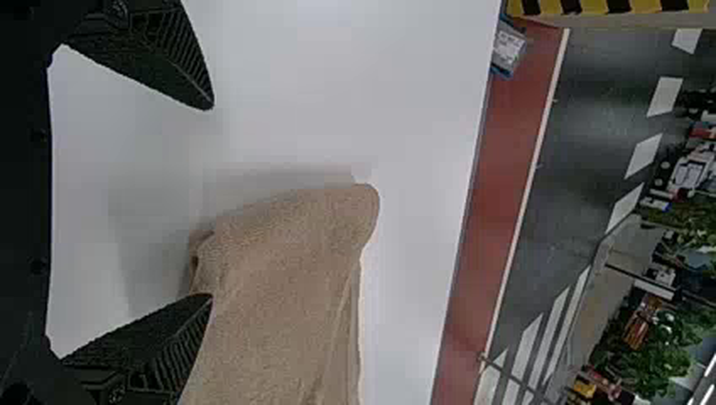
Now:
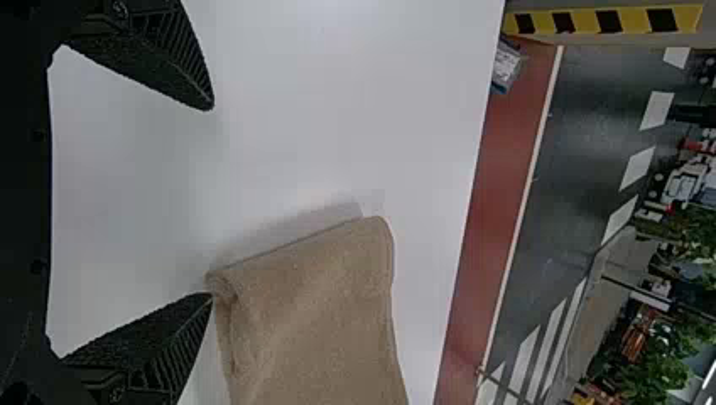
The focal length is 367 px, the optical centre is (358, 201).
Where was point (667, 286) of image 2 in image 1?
[672, 274]
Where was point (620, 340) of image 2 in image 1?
[623, 328]
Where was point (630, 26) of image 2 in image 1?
[639, 5]
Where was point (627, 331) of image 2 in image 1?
[630, 319]
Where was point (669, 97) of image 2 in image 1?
[678, 82]
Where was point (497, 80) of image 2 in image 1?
[500, 63]
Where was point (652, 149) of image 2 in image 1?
[659, 136]
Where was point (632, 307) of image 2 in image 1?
[636, 296]
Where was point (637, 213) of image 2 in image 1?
[642, 201]
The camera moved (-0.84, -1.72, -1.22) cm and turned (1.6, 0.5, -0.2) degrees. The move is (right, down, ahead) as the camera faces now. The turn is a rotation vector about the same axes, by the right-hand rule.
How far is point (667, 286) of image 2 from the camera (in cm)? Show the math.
Match in image 1: (672, 274)
Lens distortion: small
With the camera's turn undone = (672, 274) rotated by (-1.6, -0.5, 0.2) degrees = (668, 285)
Shift in x = 668 - 667 = 1 px, too small to triangulate
Estimated depth: about 819.0 cm
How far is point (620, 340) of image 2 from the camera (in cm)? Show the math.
Match in image 1: (623, 328)
Lens distortion: small
With the camera's turn undone = (623, 328) rotated by (-1.6, -0.5, 0.2) degrees = (620, 340)
Shift in x = 620 - 620 = 0 px, too small to triangulate
Estimated depth: about 901.5 cm
